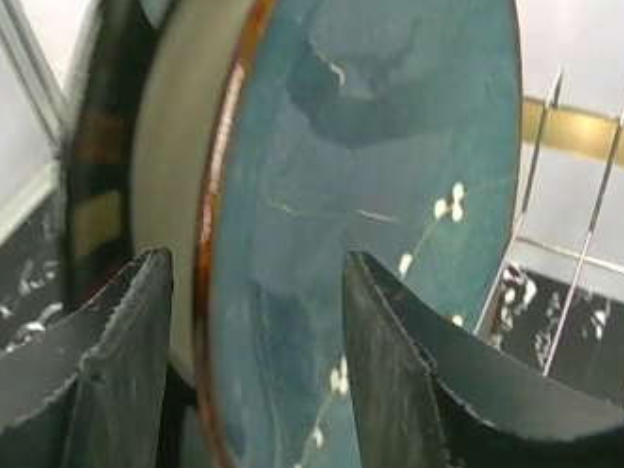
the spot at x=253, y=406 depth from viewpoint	18.0 centimetres
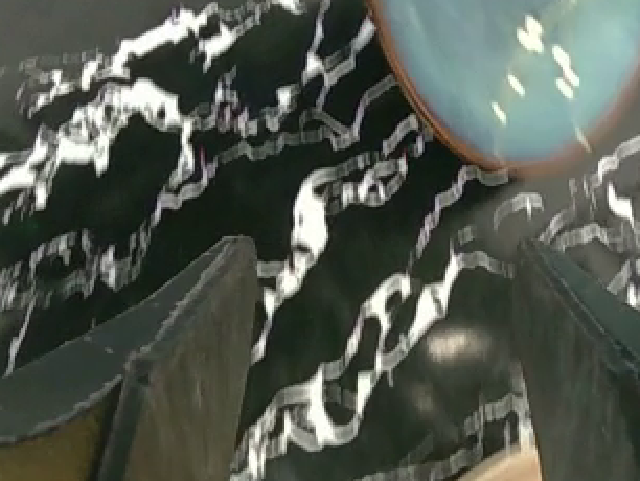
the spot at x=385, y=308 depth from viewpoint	34.5 centimetres
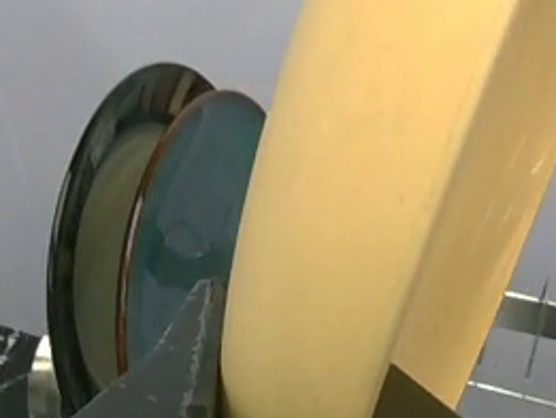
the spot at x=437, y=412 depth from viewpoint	8.7 centimetres
